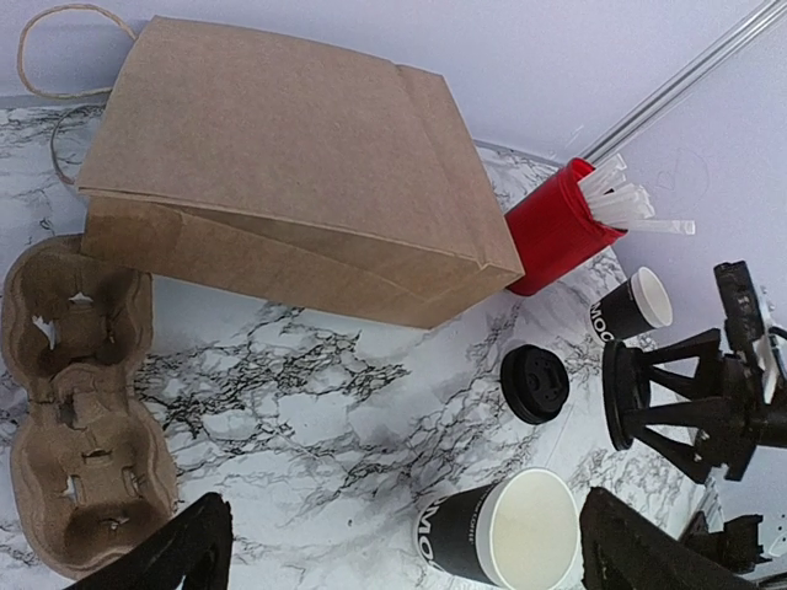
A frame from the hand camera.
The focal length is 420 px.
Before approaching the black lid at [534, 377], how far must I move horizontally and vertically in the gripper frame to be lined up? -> right: 14.0 cm / down: 16.1 cm
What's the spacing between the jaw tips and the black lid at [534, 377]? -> 35.8 cm
